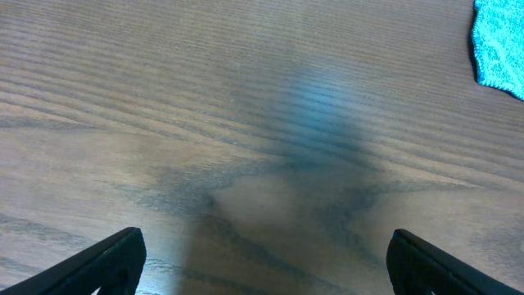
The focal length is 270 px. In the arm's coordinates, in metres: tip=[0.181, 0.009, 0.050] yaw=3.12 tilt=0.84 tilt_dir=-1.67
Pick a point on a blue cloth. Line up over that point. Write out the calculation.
Blue cloth: pixel (497, 32)
Where the gripper would land: (252, 247)
Gap right in the picture ≈ 0.207 m
Gap up in the picture ≈ 0.175 m
Picture right, in the arm's axes = (cos(yaw), sin(yaw)) = (cos(3.12), sin(3.12)) = (-1.000, 0.022)
Picture up, in the arm's axes = (-sin(yaw), cos(yaw)) = (-0.022, -1.000)
Move = gap right × picture right + gap up × picture up = 0.207 × (-1.000, 0.022) + 0.175 × (-0.022, -1.000) = (-0.211, -0.170) m
Goal = tip + move = (0.181, 0.009) + (-0.211, -0.170) = (-0.030, -0.161) m
Distance to move = √((-0.211)² + (-0.170)²) = 0.271 m
Lined up to begin with (within 0.02 m)? 0.271 ≥ 0.02, so no
